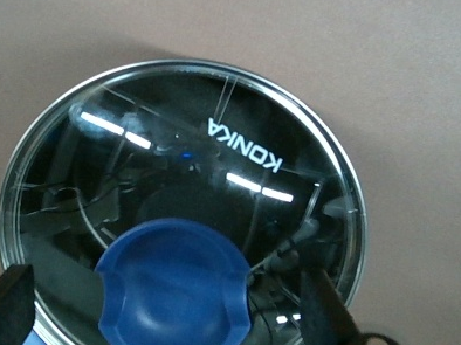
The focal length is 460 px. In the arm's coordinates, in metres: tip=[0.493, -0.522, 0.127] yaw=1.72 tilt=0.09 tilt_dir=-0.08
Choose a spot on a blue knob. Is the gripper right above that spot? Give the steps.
Blue knob: at (172, 294)
Where the gripper would land: (169, 289)
Offset right in the picture ~ 0.002 m
Offset up in the picture ~ -0.002 m
Picture right, in the arm's axes = (cos(yaw), sin(yaw)) = (cos(1.72), sin(1.72)) = (-0.149, 0.989)
Picture up, in the arm's axes = (-sin(yaw), cos(yaw)) = (-0.989, -0.149)
Move = offset right * picture right + offset up * picture up = 0.002 * (-0.149, 0.989) + (-0.002) * (-0.989, -0.149) = (0.002, 0.002) m
Goal = tip + move = (0.493, -0.522) + (0.002, 0.002) = (0.495, -0.520) m
Distance to move = sqrt(0.002**2 + 0.002**2) = 0.003 m
Lined up (within 0.02 m)? 0.003 < 0.02, so yes
